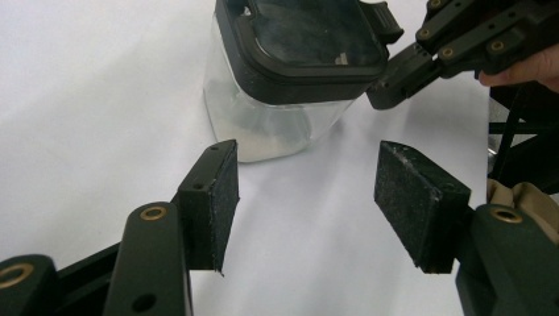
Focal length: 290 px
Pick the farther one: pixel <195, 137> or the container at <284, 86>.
Pixel <195, 137>.
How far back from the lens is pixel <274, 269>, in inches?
Approx. 6.5 in.
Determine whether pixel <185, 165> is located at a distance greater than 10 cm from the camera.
Yes.
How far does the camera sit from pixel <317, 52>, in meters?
Approx. 0.123 m.
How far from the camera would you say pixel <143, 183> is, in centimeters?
Approx. 16.2 cm.
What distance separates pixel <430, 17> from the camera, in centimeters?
Approx. 17.6 cm.
